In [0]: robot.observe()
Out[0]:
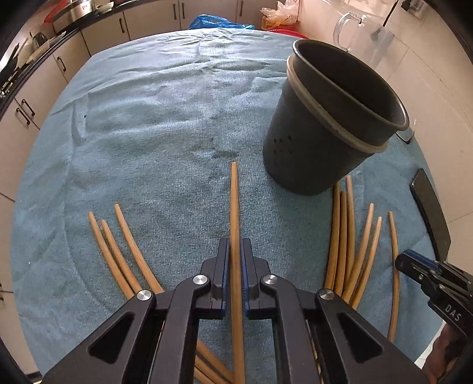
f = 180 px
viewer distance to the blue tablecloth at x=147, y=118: 6 inches
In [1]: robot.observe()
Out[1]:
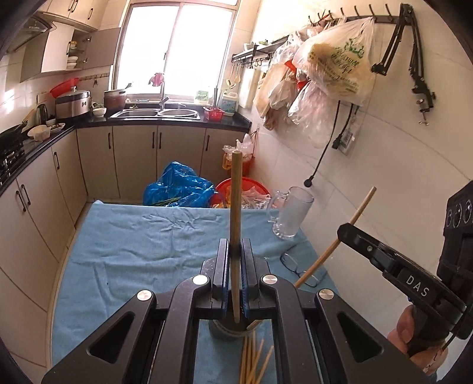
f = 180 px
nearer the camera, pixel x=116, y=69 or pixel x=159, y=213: pixel x=159, y=213
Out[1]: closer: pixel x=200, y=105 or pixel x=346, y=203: pixel x=346, y=203
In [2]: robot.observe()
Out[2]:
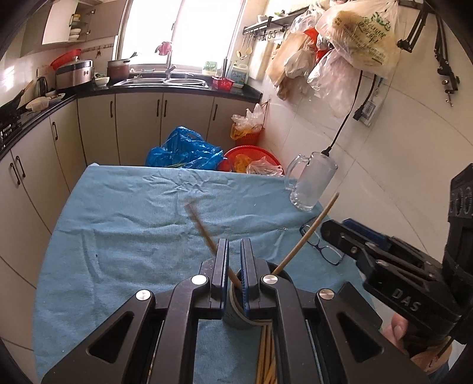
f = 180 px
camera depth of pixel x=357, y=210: 20 inches
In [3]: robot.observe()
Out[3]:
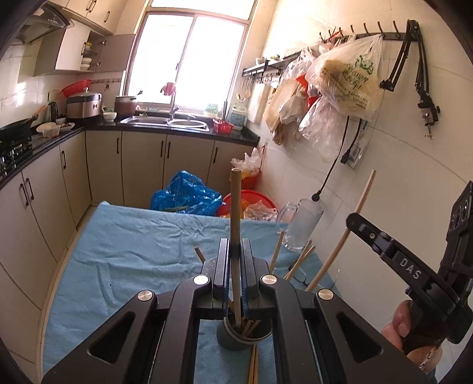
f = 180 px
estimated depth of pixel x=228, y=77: 63 inches
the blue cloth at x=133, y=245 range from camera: 15 inches
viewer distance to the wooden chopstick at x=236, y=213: 4 inches
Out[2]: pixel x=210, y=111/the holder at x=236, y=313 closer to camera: the holder at x=236, y=313
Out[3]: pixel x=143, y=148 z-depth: 48 inches
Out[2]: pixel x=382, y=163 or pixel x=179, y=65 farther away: pixel x=179, y=65
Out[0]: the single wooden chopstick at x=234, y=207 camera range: 5 inches
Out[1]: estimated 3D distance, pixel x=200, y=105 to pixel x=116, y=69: 40 inches
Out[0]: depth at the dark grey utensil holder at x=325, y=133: 3 inches
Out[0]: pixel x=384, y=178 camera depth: 7 inches
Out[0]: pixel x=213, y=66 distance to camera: 8 inches
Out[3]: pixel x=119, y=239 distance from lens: 15 inches
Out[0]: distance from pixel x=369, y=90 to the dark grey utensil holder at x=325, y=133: 3 inches
